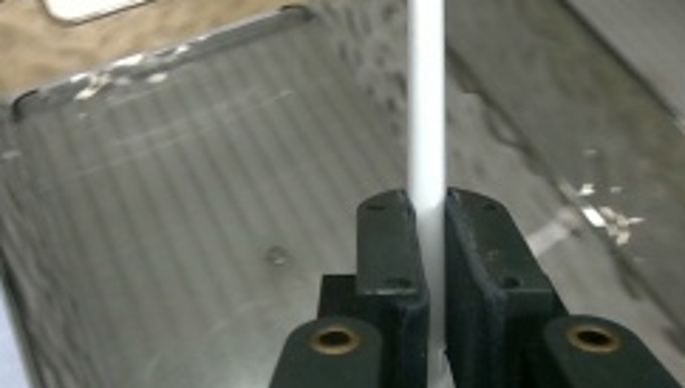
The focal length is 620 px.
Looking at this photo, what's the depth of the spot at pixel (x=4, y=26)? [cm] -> Looks like 26.0 cm.
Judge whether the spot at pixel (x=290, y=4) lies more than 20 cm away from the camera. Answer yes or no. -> Yes
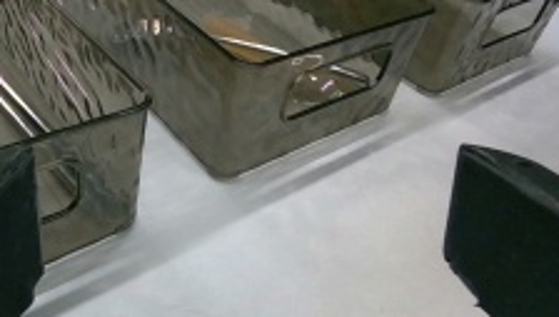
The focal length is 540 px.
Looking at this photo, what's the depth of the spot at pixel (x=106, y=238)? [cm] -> Looks like 24.9 cm.
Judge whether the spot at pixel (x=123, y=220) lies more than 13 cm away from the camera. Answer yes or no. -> Yes
